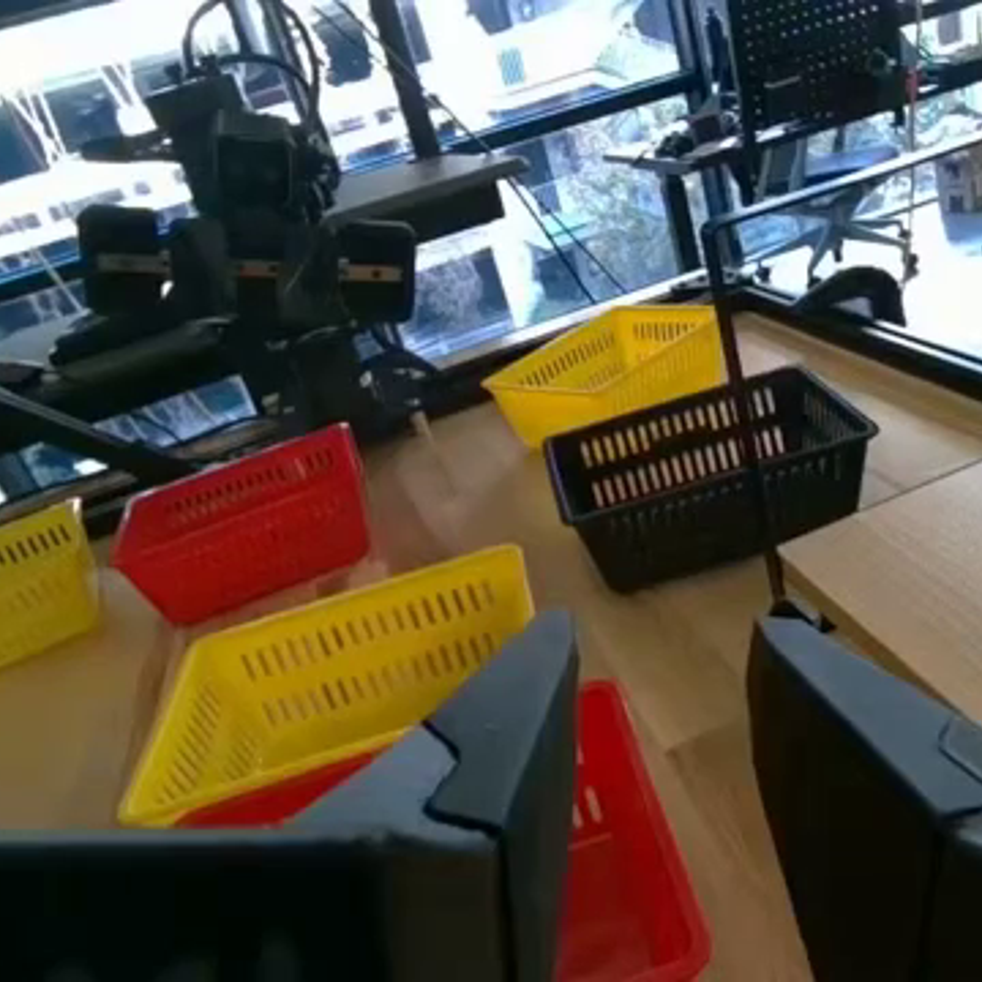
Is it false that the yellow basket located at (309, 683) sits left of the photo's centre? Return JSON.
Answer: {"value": "no"}
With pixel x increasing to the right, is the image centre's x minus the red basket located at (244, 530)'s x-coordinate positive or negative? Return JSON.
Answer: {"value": "positive"}
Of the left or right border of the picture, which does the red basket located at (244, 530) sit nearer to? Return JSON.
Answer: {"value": "left"}
